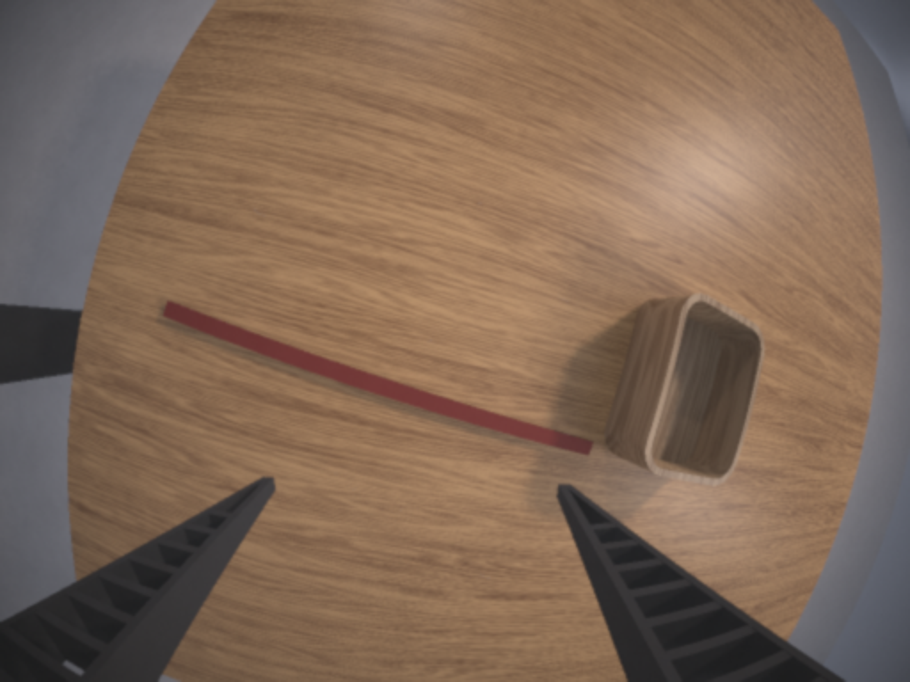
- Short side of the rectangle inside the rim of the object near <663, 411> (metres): 0.09 meters
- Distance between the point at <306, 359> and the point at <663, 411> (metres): 0.25 meters
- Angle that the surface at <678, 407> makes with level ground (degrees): 0°
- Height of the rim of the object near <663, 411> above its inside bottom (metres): 0.04 meters
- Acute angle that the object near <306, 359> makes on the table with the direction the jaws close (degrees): 19°
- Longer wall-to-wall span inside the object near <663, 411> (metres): 0.11 meters
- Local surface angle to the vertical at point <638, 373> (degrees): 0°
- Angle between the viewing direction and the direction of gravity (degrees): 12°
